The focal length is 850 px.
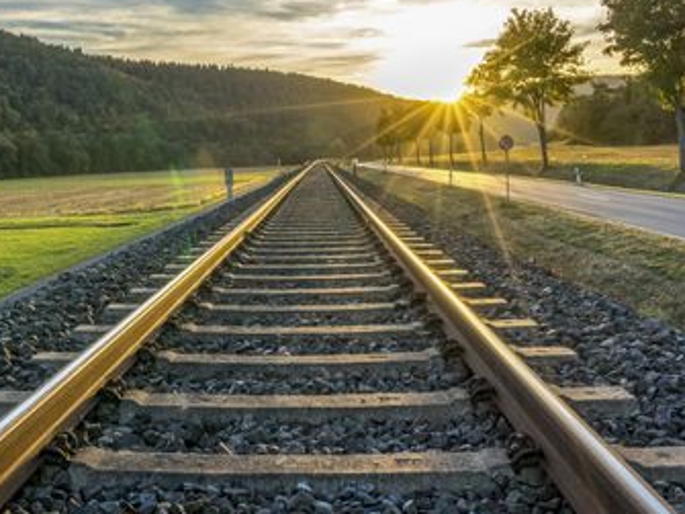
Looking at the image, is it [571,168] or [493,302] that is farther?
[571,168]

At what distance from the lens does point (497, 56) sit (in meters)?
57.2

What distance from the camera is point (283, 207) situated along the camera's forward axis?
843 inches

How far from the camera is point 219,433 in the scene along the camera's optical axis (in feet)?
13.5

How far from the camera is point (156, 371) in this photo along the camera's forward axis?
5.01 metres

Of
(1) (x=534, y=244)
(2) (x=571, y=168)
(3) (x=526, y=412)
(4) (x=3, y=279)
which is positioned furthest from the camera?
(2) (x=571, y=168)

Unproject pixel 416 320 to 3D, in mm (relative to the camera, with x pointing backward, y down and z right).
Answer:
(-6536, 448, 506)

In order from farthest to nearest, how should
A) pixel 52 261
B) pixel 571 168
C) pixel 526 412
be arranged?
pixel 571 168 → pixel 52 261 → pixel 526 412

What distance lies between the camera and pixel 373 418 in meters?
4.31

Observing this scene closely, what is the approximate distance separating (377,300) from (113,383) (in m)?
3.52

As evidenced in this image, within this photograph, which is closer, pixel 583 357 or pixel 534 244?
pixel 583 357

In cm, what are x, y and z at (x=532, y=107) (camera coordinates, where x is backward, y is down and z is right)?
(-5499, -945, 1157)

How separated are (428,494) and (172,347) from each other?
2.62m

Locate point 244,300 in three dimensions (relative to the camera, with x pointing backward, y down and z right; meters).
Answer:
(-7.61, 0.38, -0.89)

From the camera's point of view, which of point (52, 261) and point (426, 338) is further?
point (52, 261)

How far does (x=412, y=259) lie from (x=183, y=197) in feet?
91.3

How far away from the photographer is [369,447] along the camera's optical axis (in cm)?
394

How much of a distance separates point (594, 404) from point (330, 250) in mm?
7125

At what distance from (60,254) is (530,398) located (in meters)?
11.0

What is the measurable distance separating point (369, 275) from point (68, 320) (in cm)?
327

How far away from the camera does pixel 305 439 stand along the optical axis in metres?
4.01

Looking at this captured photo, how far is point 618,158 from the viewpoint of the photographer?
2118 inches

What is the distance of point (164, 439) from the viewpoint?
12.9 feet
